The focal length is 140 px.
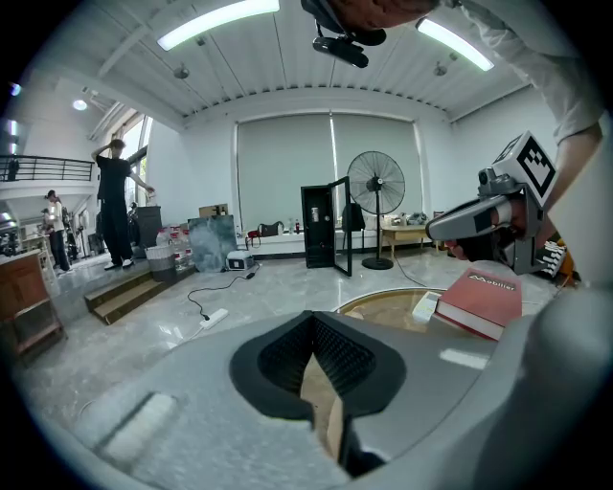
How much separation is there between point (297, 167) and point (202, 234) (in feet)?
5.865

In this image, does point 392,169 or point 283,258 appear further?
point 283,258

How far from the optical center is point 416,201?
2314 mm

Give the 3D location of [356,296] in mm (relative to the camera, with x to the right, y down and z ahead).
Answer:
(405, 463, 1153)

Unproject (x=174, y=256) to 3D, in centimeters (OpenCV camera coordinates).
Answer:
(-181.9, 20.7, 154.4)

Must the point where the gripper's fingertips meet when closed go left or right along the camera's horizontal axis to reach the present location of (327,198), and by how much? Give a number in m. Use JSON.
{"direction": "right", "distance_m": 0.220}

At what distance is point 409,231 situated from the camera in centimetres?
170.0

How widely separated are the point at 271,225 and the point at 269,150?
1297 millimetres

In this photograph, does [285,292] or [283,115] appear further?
[283,115]

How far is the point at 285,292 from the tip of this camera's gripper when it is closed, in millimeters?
1289

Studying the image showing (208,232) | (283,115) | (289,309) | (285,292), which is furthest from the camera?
(283,115)

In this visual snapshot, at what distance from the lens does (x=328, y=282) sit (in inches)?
56.83

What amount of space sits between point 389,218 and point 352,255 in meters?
0.970

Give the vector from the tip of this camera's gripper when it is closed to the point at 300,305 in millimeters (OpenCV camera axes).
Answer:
(-77, 455, 980)

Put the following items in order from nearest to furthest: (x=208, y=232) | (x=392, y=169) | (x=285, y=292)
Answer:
(x=285, y=292)
(x=392, y=169)
(x=208, y=232)

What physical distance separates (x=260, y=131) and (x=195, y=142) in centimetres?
122.0

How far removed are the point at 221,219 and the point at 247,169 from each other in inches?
40.38

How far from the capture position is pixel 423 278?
1.263 metres

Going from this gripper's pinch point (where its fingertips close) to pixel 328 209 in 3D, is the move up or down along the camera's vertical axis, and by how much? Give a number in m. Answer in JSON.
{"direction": "up", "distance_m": 0.469}

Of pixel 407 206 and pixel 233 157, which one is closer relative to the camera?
pixel 233 157

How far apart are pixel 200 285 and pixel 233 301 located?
0.672 m

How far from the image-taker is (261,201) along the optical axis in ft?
7.737

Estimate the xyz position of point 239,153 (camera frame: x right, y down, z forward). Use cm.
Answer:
(-122.5, -156.9, 219.5)

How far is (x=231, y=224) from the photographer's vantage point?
2121 millimetres

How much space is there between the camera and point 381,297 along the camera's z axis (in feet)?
1.352

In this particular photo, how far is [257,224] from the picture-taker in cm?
243.1

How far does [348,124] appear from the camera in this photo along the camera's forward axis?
6.834ft
